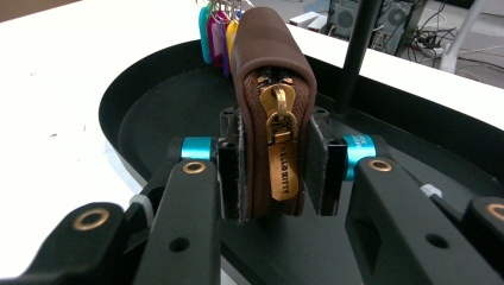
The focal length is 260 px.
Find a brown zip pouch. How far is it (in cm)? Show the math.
Pixel: (273, 77)
Edges: (241, 114), (311, 110)
Apparent size = √((311 − 241)² + (114 − 110)²) = 70 px
Physical size ≈ 2.7 cm
Distance = focal length × physical size / apparent size = 260 × 2.7 / 70 = 10.0 cm
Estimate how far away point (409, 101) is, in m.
0.17
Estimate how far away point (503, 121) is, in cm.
21.1
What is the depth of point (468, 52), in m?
1.48
